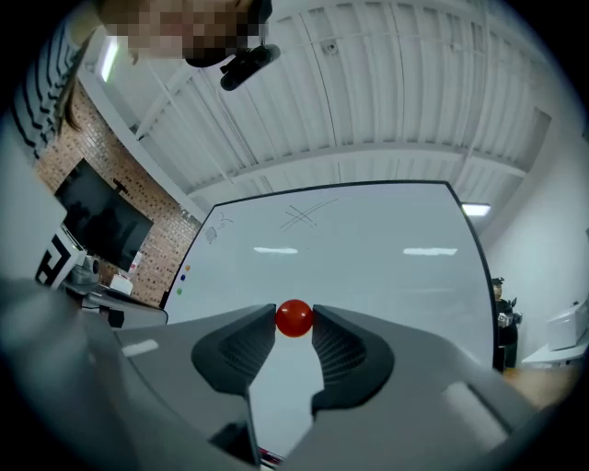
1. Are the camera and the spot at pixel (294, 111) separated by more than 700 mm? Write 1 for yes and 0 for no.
1
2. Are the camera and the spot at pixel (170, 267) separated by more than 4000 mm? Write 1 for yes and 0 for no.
0
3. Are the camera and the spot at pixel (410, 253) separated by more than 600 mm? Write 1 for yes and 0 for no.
0
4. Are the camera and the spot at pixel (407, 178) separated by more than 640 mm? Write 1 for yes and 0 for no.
1
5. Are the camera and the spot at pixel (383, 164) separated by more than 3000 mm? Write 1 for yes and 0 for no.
0
